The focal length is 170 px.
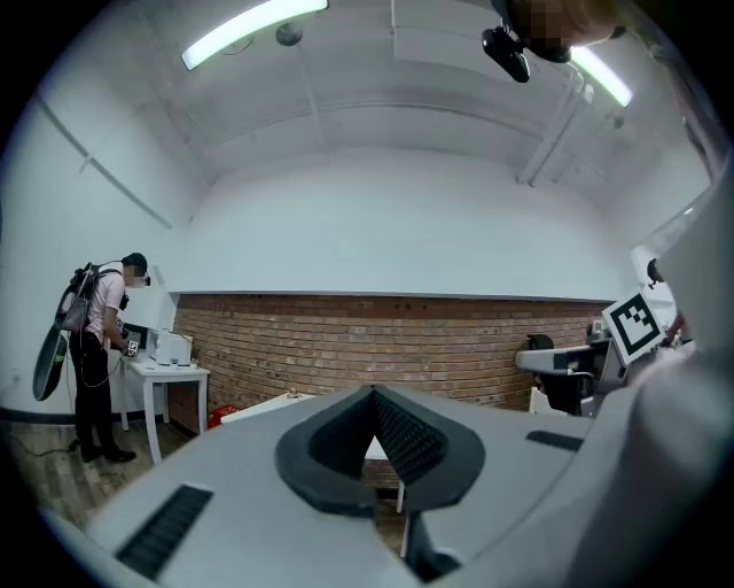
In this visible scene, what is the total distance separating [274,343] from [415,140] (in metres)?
2.243

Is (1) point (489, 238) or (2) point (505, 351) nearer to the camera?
(2) point (505, 351)

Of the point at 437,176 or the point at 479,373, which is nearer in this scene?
the point at 479,373

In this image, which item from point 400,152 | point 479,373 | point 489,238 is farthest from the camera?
point 400,152

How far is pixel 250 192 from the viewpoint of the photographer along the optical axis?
57.59 inches

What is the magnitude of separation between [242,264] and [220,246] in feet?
1.392

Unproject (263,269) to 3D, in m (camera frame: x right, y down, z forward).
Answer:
(-0.785, -0.198, 1.163)

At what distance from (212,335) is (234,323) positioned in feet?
0.917

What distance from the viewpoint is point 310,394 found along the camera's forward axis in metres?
1.012

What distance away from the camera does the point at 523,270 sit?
101.3 cm

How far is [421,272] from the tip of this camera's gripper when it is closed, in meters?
1.028

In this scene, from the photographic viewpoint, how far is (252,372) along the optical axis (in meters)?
1.070

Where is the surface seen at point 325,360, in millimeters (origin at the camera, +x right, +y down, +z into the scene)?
(-286, 422, 1078)

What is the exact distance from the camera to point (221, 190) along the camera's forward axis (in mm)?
1560

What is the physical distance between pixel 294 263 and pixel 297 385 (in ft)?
2.749

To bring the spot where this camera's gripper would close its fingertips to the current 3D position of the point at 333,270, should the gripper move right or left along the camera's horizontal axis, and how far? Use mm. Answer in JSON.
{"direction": "left", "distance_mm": 242}

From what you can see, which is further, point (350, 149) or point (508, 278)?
point (350, 149)

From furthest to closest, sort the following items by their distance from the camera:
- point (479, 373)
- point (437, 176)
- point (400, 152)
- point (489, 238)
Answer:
point (400, 152) > point (437, 176) > point (489, 238) > point (479, 373)

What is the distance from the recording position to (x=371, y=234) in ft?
3.833

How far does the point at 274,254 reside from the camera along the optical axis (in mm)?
1192

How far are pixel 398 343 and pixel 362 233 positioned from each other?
790 millimetres

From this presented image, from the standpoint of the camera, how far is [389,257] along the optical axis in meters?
1.108

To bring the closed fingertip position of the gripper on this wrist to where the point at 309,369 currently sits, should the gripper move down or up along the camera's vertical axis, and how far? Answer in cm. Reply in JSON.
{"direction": "down", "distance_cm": 43.5}

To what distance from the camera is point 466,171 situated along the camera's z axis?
4.225ft

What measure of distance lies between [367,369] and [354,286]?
0.530 metres

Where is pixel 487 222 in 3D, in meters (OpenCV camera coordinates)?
(0.928, -0.574, 1.130)

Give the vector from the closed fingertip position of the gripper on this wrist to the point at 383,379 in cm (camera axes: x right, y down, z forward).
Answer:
(8.5, 47.1, 90.8)
